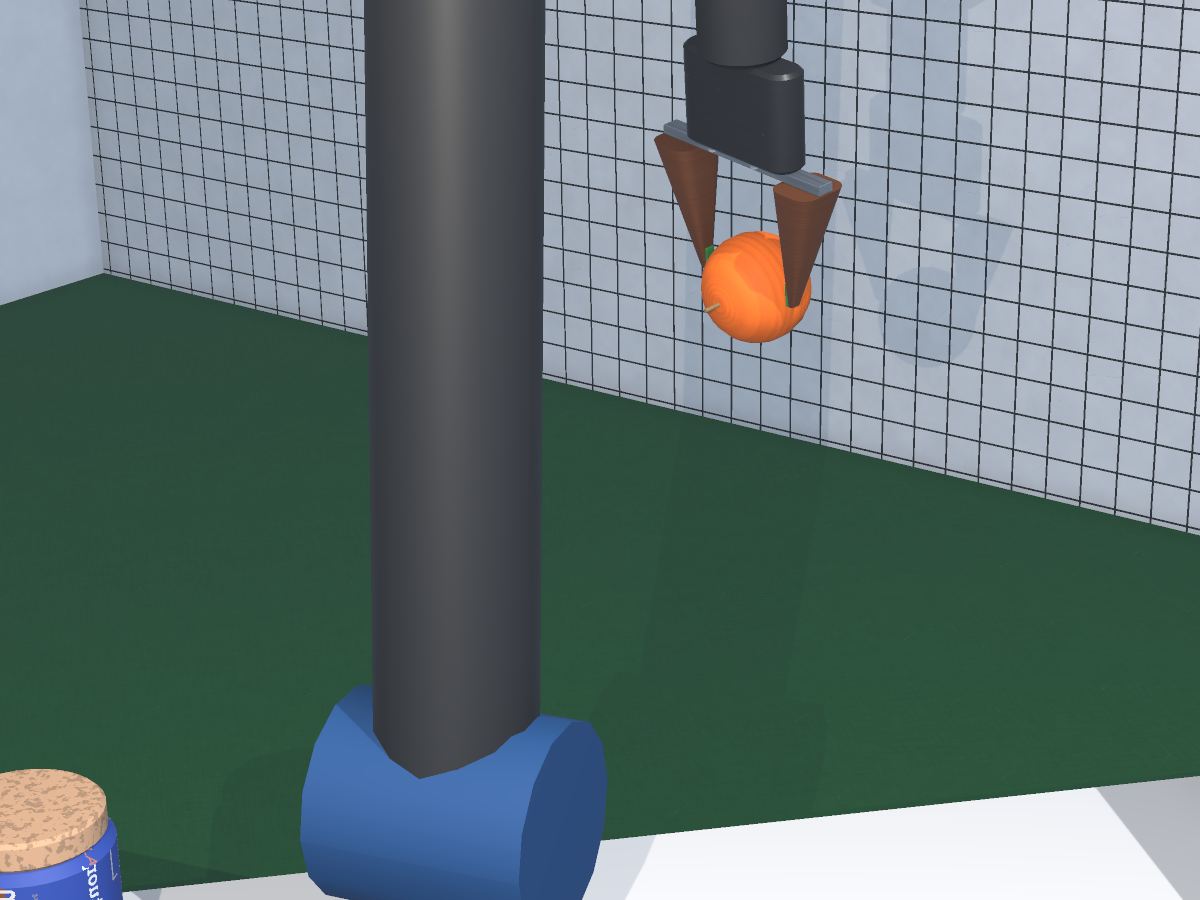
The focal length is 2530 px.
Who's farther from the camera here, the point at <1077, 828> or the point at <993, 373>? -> The point at <993, 373>
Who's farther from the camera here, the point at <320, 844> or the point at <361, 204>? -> The point at <361, 204>
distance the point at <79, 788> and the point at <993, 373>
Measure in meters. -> Approximately 2.59 m
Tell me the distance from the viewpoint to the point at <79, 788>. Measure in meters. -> Approximately 1.22 m
